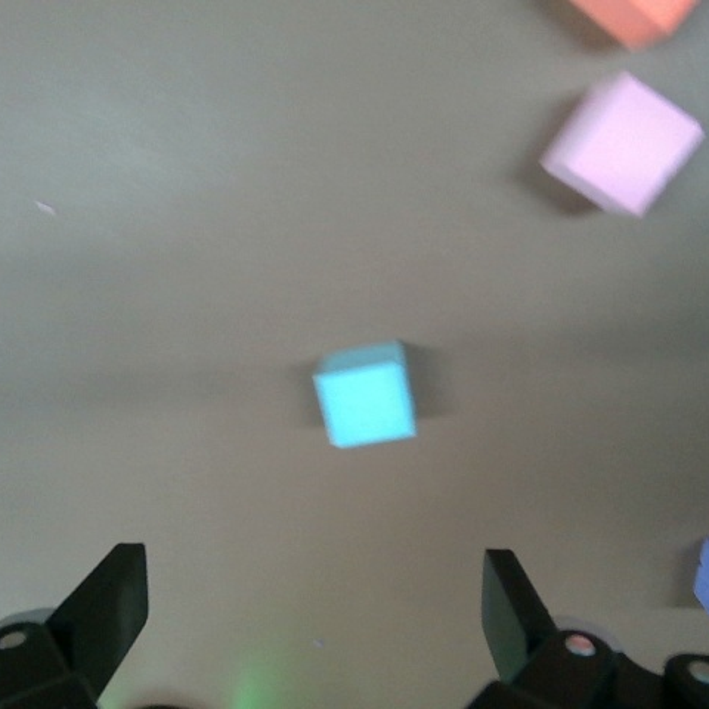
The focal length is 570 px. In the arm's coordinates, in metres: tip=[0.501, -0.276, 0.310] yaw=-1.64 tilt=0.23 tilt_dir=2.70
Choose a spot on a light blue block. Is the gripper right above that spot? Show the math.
Light blue block: at (362, 383)
Spot straight below the gripper: (371, 321)
Offset right in the image ~ -0.004 m
Offset up in the image ~ -0.032 m
Image right, in the arm's axes = (cos(yaw), sin(yaw)) = (cos(-1.64), sin(-1.64)) = (-0.069, -0.998)
Image up, in the arm's axes = (-sin(yaw), cos(yaw)) = (0.998, -0.069)
Move = offset right * image right + offset up * image up = -0.004 * (-0.069, -0.998) + (-0.032) * (0.998, -0.069) = (-0.032, 0.006) m
New position = tip + move = (0.501, -0.276) + (-0.032, 0.006) = (0.469, -0.270) m
Distance to move = sqrt((-0.032)**2 + 0.006**2) = 0.033 m
Lined up (within 0.02 m)? 0.033 >= 0.02, so no
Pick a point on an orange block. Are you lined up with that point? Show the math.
Orange block: at (637, 22)
Spot straight below the gripper: (371, 321)
Offset right in the image ~ 0.169 m
Offset up in the image ~ 0.201 m
Image right, in the arm's axes = (cos(yaw), sin(yaw)) = (cos(-1.64), sin(-1.64)) = (-0.069, -0.998)
Image up, in the arm's axes = (-sin(yaw), cos(yaw)) = (0.998, -0.069)
Move = offset right * image right + offset up * image up = 0.169 * (-0.069, -0.998) + 0.201 * (0.998, -0.069) = (0.189, -0.183) m
New position = tip + move = (0.501, -0.276) + (0.189, -0.183) = (0.690, -0.459) m
Distance to move = sqrt(0.189**2 + (-0.183)**2) = 0.263 m
Lined up (within 0.02 m)? 0.263 >= 0.02, so no
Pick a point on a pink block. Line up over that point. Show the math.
Pink block: at (628, 139)
Spot straight below the gripper: (371, 321)
Offset right in the image ~ 0.165 m
Offset up in the image ~ 0.132 m
Image right, in the arm's axes = (cos(yaw), sin(yaw)) = (cos(-1.64), sin(-1.64)) = (-0.069, -0.998)
Image up, in the arm's axes = (-sin(yaw), cos(yaw)) = (0.998, -0.069)
Move = offset right * image right + offset up * image up = 0.165 * (-0.069, -0.998) + 0.132 * (0.998, -0.069) = (0.120, -0.174) m
New position = tip + move = (0.501, -0.276) + (0.120, -0.174) = (0.621, -0.450) m
Distance to move = sqrt(0.120**2 + (-0.174)**2) = 0.211 m
Lined up already (within 0.02 m)? 0.211 >= 0.02, so no
